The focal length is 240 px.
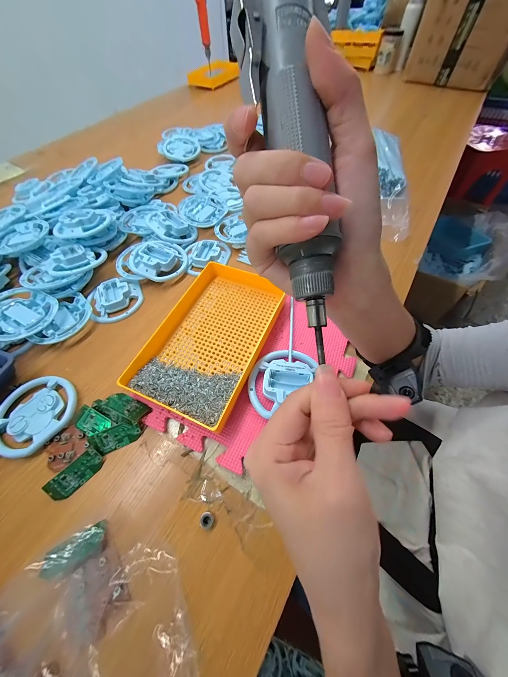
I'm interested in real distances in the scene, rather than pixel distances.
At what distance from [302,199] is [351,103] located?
0.182 ft

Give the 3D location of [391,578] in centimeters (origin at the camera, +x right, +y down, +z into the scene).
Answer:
(14.0, 24.6, 24.1)

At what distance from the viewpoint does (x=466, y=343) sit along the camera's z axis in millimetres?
244

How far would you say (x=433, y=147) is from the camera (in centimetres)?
108.5

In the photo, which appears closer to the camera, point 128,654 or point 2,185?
point 128,654

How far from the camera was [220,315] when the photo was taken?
1.245 ft

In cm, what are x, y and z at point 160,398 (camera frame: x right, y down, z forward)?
(-11.9, 7.6, 29.8)

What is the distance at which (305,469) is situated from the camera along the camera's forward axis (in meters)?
0.120

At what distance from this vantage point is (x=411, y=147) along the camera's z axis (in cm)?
110.9

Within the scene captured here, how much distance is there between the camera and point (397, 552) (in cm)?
24.2

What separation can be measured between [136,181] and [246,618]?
78.2 centimetres

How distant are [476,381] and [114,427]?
0.418 m

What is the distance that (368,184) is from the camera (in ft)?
0.401

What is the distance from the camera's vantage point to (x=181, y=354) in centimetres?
34.6

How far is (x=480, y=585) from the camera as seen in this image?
19.7 cm

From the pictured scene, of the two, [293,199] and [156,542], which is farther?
[156,542]

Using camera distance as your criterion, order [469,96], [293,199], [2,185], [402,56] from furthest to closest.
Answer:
1. [402,56]
2. [469,96]
3. [2,185]
4. [293,199]

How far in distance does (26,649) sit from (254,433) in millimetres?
265

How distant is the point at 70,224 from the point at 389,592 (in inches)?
27.41

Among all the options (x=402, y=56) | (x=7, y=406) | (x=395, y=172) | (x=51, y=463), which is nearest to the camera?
(x=51, y=463)

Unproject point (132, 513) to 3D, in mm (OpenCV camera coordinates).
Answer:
(-136, 196, 264)

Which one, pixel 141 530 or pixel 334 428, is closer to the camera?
pixel 334 428

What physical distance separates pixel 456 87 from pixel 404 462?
1.484m
